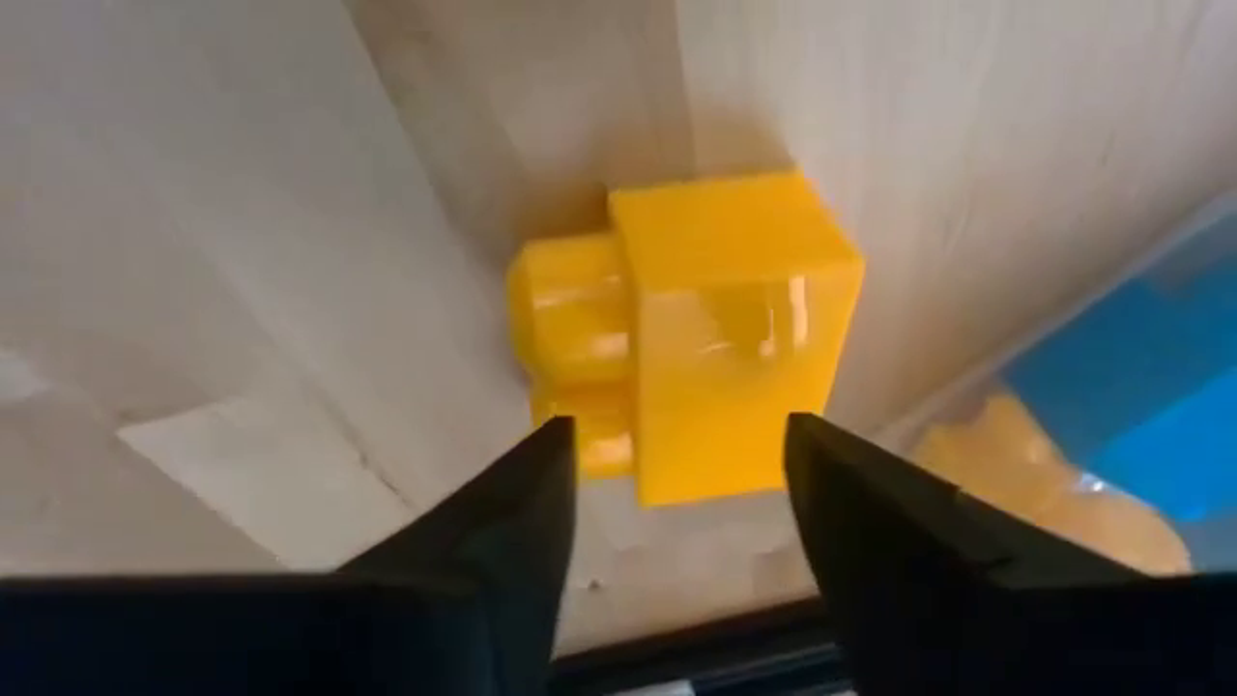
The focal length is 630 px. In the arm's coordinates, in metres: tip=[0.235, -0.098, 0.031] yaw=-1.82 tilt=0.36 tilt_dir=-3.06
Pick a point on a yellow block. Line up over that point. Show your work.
Yellow block: at (689, 339)
Where the gripper would land: (670, 430)
Error right in the picture: about 0.002 m
Error up in the picture: about 0.019 m
Picture right, in the arm's axes = (cos(yaw), sin(yaw)) = (cos(-1.82), sin(-1.82)) = (-0.247, -0.969)
Picture up, in the arm's axes = (-sin(yaw), cos(yaw)) = (0.969, -0.247)
Move = error right * picture right + error up * picture up = 0.002 * (-0.247, -0.969) + 0.019 * (0.969, -0.247) = (0.018, -0.007) m
Goal = tip + move = (0.235, -0.098) + (0.018, -0.007) = (0.253, -0.105) m
Length of the move = sqrt(0.018^2 + (-0.007)^2) = 0.019 m
Lined up before the move (within 0.02 m)? 0.019 < 0.02, so yes
